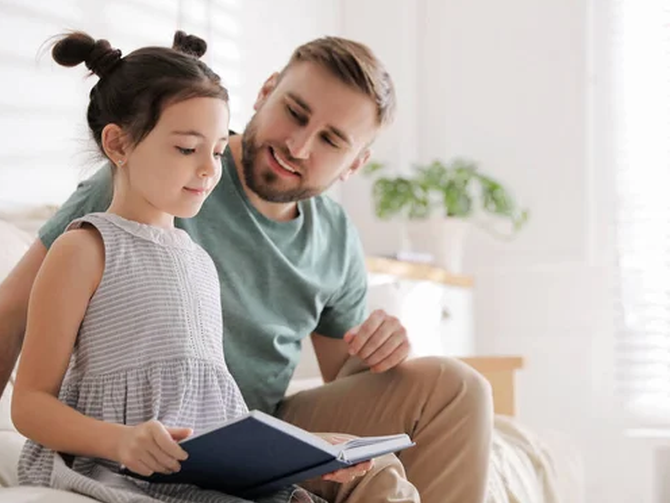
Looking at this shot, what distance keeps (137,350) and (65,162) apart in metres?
1.18

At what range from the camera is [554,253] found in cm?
363

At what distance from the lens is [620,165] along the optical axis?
362 cm

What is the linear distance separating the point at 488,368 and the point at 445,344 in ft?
1.75

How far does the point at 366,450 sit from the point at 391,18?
10.1 feet

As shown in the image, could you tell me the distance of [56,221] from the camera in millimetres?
1245

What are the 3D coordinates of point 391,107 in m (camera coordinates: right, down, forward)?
(0.10, -0.25, 1.71)

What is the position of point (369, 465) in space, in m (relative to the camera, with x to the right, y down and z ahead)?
(0.04, 0.23, 1.04)

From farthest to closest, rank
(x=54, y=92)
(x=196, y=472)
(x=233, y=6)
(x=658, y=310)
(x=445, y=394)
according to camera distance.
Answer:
1. (x=658, y=310)
2. (x=233, y=6)
3. (x=54, y=92)
4. (x=445, y=394)
5. (x=196, y=472)

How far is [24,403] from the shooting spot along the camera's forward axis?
96cm

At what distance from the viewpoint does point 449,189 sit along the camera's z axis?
3.39m

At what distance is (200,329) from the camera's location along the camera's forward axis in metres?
1.08

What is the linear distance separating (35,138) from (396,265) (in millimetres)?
1107

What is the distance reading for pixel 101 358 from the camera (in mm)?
1015

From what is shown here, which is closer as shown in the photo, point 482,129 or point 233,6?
point 233,6

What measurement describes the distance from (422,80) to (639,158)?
0.89 meters

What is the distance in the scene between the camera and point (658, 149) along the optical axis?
141 inches

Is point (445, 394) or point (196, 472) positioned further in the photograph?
point (445, 394)

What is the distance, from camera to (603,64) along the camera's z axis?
3.66 meters

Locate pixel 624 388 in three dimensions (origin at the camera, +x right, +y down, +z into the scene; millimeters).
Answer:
(1059, 501, 3547)

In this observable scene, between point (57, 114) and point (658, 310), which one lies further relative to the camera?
point (658, 310)

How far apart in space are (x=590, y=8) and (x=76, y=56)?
290 centimetres

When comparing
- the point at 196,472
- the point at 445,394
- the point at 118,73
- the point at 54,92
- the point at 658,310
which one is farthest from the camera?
the point at 658,310
